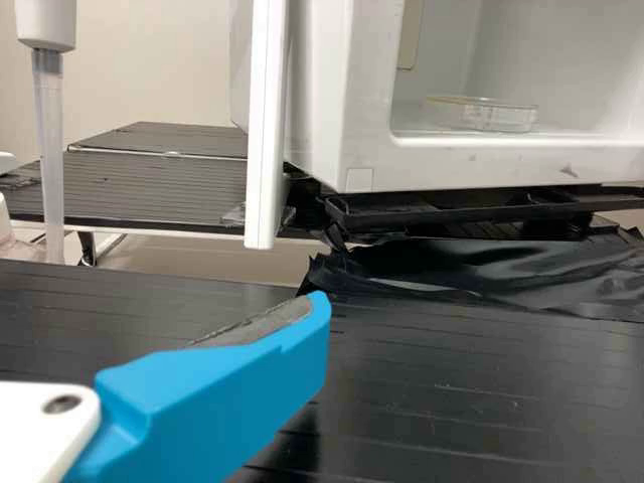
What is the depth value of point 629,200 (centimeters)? Looks like 36.9 centimeters.
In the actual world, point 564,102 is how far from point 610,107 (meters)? Around 0.047 meters.
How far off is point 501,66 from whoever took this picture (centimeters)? It's about 50.4 centimeters away.
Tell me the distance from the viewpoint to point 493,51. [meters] That's 0.513 meters.
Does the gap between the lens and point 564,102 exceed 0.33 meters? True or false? true
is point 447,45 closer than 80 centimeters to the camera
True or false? true
